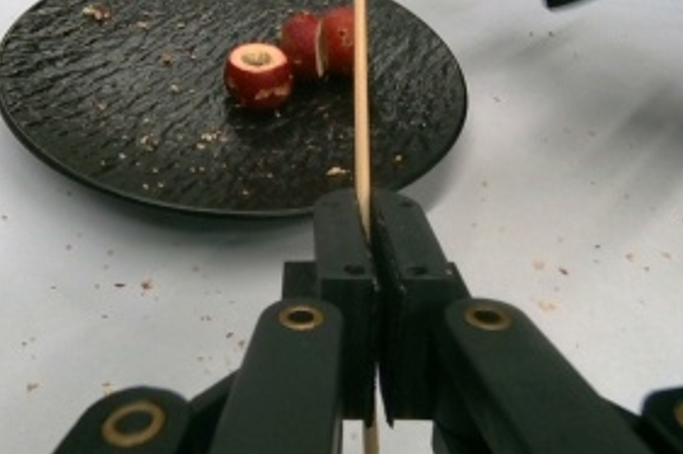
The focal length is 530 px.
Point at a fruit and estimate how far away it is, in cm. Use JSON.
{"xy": [256, 74], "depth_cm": 22.2}
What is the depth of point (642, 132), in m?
0.278
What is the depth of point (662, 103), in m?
0.301
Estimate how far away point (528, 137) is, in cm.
26.3
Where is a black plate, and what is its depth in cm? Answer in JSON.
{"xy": [113, 100], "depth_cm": 22.4}
